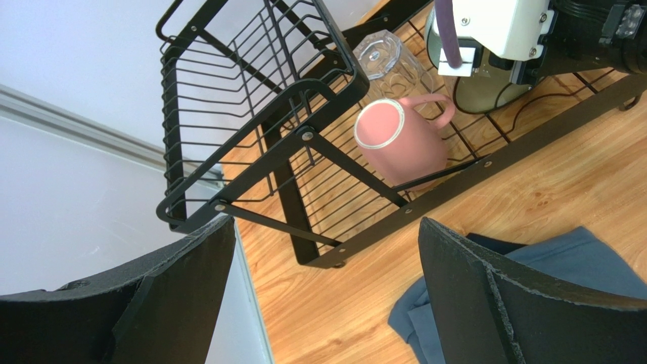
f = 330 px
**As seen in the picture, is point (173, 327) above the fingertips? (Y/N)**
N

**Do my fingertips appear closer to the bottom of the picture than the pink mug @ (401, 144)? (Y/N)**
Y

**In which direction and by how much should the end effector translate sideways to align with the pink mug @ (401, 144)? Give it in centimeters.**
7.1 cm to the right

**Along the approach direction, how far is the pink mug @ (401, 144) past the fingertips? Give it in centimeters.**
Approximately 15.7 cm

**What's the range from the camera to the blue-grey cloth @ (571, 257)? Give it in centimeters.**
Approximately 29.0 cm

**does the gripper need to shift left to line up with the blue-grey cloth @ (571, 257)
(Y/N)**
N

